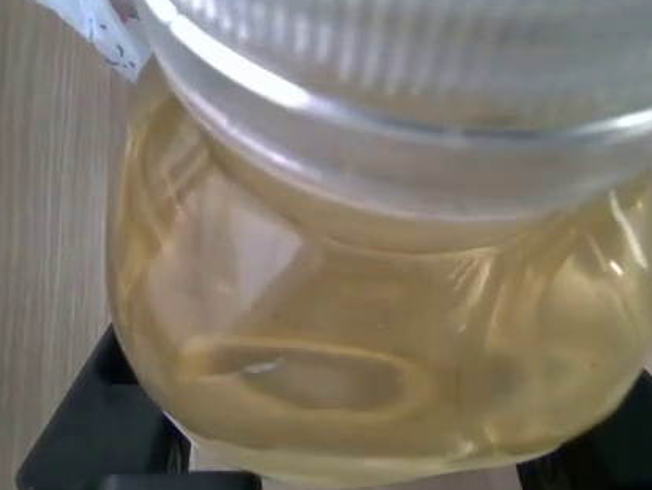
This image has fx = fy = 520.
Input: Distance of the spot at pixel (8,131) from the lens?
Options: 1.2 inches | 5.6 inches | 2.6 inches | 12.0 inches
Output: 12.0 inches
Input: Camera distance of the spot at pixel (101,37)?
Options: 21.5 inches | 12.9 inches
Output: 12.9 inches
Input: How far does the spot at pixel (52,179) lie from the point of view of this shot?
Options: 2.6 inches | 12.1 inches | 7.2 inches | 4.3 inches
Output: 12.1 inches
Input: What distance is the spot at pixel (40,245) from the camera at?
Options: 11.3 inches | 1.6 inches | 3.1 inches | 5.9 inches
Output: 11.3 inches
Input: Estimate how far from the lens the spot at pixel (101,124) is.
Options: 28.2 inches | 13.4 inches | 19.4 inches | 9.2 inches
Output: 13.4 inches
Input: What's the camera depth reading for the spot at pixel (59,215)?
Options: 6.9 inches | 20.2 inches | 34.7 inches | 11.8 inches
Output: 11.8 inches
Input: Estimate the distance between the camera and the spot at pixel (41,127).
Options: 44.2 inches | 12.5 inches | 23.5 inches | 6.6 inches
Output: 12.5 inches
